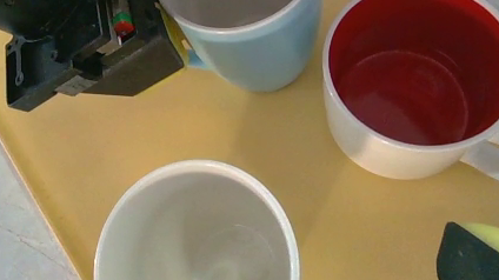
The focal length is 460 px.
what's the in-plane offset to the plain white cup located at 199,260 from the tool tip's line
Left: 0.005 meters, then down: 0.141 meters
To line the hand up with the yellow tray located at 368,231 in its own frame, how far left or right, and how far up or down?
Right: 0.090 meters, then down: 0.120 meters
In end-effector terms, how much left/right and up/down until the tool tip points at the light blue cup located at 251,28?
Right: 0.018 meters, then up: 0.003 meters
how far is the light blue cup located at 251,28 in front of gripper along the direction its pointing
Roughly 0.118 meters
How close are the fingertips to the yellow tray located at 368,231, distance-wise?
Roughly 0.195 meters
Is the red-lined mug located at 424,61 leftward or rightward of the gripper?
Right
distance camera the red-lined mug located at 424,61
Roughly 0.277 meters
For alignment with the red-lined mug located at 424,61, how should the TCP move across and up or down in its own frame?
Right: 0.129 meters, then down: 0.043 meters
